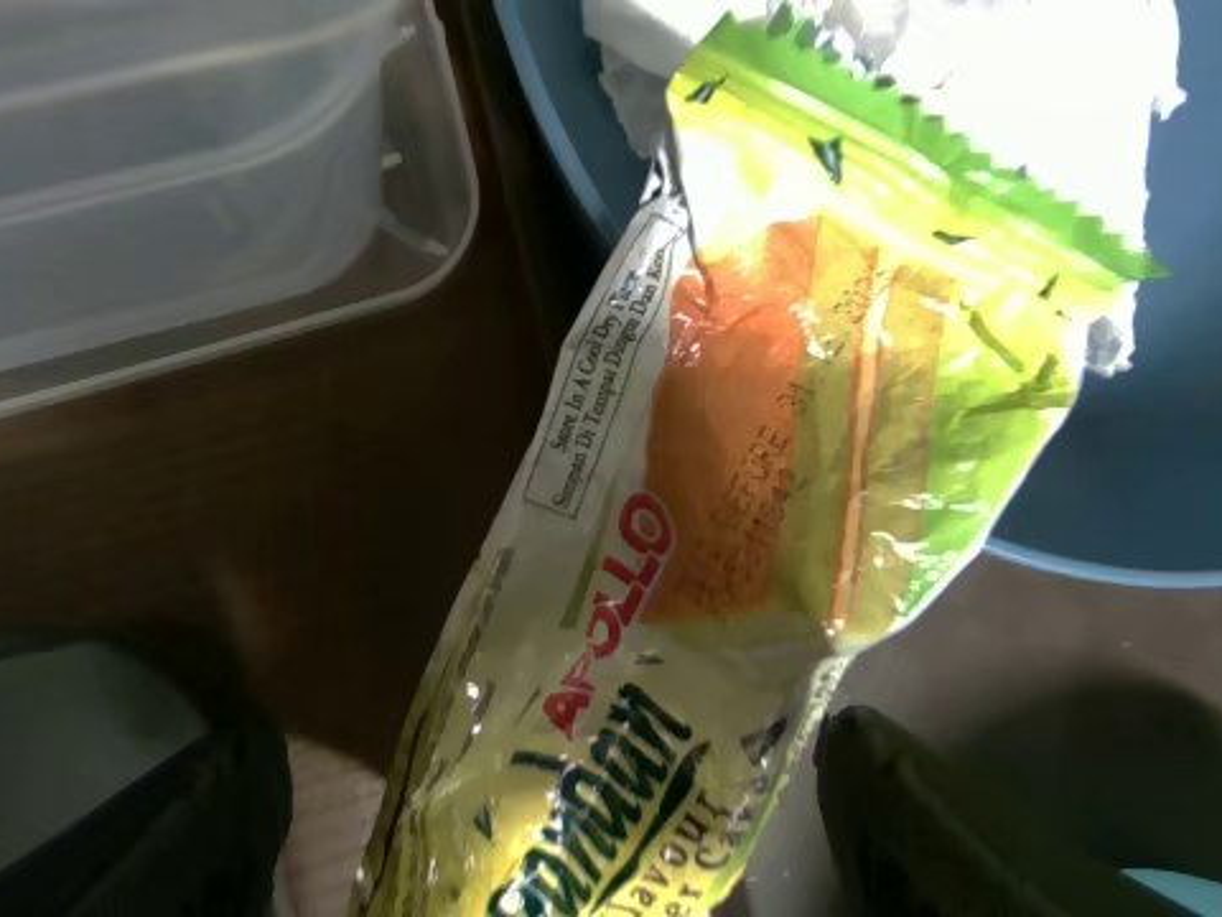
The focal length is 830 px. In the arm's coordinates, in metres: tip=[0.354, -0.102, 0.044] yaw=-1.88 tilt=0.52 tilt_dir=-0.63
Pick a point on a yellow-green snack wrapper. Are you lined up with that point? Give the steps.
Yellow-green snack wrapper: pixel (815, 378)
Going straight down, the gripper lands at: (540, 752)
Gap right in the image ≈ 0.024 m
Gap up in the image ≈ 0.042 m
Image right, in the arm's axes = (cos(yaw), sin(yaw)) = (cos(-1.88), sin(-1.88)) = (-0.304, -0.953)
Image up, in the arm's axes = (-sin(yaw), cos(yaw)) = (0.953, -0.304)
Move = gap right × image right + gap up × image up = 0.024 × (-0.304, -0.953) + 0.042 × (0.953, -0.304) = (0.033, -0.036) m
New position = tip + move = (0.354, -0.102) + (0.033, -0.036) = (0.387, -0.138) m
Distance to move = √(0.033² + (-0.036)²) = 0.049 m
Lined up (within 0.02 m)? 0.049 ≥ 0.02, so no
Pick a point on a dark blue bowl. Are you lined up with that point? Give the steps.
Dark blue bowl: pixel (1190, 487)
Going straight down, the gripper lands at: (540, 752)
Gap right in the image ≈ 0.106 m
Gap up in the image ≈ 0.032 m
Image right, in the arm's axes = (cos(yaw), sin(yaw)) = (cos(-1.88), sin(-1.88)) = (-0.304, -0.953)
Image up, in the arm's axes = (-sin(yaw), cos(yaw)) = (0.953, -0.304)
Move = gap right × image right + gap up × image up = 0.106 × (-0.304, -0.953) + 0.032 × (0.953, -0.304) = (-0.002, -0.111) m
New position = tip + move = (0.354, -0.102) + (-0.002, -0.111) = (0.352, -0.213) m
Distance to move = √((-0.002)² + (-0.111)²) = 0.111 m
Lined up (within 0.02 m)? 0.111 ≥ 0.02, so no
